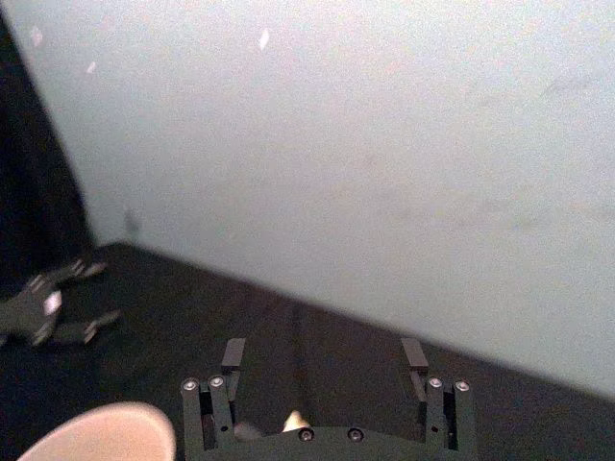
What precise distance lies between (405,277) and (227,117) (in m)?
0.323

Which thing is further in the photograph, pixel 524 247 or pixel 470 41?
pixel 524 247

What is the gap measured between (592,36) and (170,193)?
0.626 metres

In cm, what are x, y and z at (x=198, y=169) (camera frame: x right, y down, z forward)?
(-17.4, -10.0, 61.6)

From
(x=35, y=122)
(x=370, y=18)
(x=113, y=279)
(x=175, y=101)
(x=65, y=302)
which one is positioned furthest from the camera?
(x=35, y=122)

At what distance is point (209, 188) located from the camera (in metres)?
0.618

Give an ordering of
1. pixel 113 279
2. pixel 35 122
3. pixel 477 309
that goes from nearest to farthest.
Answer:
1. pixel 477 309
2. pixel 113 279
3. pixel 35 122

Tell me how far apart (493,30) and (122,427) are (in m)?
0.456

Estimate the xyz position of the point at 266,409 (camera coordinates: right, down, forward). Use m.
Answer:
(-0.041, 0.187, 0.393)

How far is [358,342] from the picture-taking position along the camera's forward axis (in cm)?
46.8

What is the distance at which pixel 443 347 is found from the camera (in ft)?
1.450

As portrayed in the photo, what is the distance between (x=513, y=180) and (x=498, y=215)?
1.49 inches

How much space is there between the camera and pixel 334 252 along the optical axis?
1.667ft

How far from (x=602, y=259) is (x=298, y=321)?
13.63 inches

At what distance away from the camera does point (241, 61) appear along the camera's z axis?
47.3cm

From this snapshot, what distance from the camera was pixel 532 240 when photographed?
35.2 cm

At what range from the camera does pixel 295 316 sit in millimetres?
533

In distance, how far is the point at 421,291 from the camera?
17.69 inches

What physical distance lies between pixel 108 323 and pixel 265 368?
0.594 ft

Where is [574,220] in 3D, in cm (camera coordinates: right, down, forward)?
(23.3, -0.9, 32.5)

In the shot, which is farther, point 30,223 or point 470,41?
point 30,223

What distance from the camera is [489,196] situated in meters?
0.359

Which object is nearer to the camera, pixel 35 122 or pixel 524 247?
pixel 524 247
